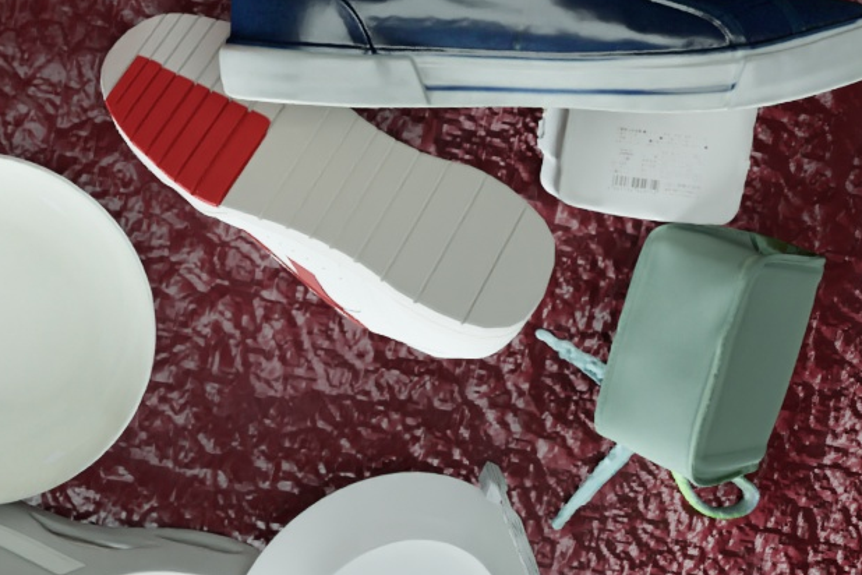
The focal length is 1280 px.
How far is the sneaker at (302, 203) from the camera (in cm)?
63.4
